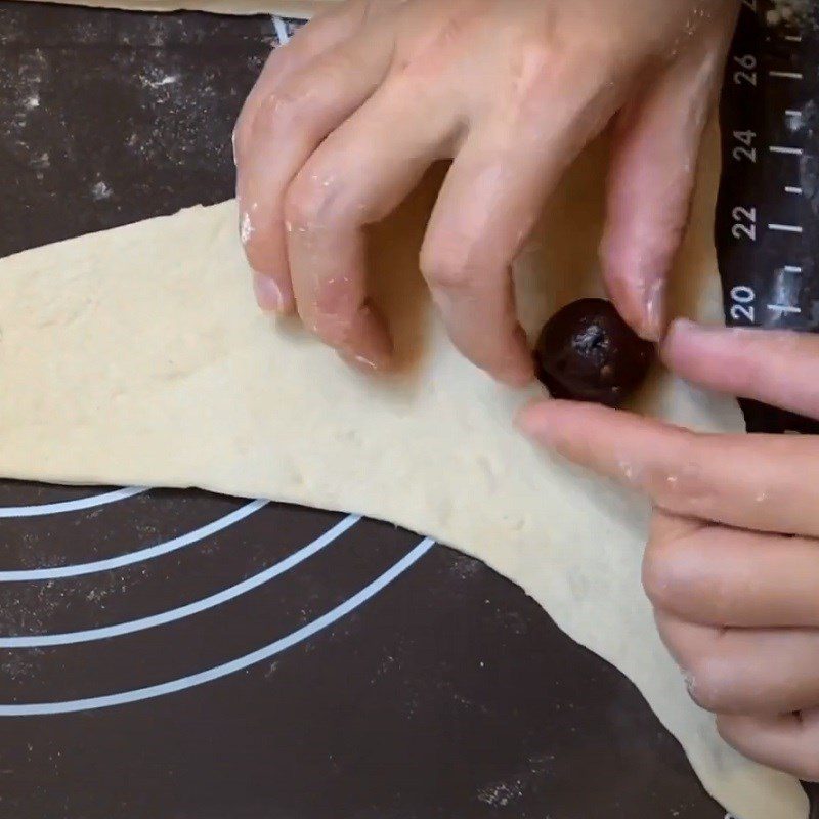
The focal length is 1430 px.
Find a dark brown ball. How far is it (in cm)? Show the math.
Pixel: (592, 354)
Opposite edges: (540, 337), (647, 373)
Span in the image = √((647 - 540)² + (373 - 337)²) = 113 px
Real span ≈ 2.8 cm
Depth = focal length × real span / span in the image = 1430 × 2.8 / 113 = 35.4 cm
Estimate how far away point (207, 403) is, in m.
0.372
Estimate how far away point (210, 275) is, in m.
0.380
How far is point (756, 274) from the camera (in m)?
0.380
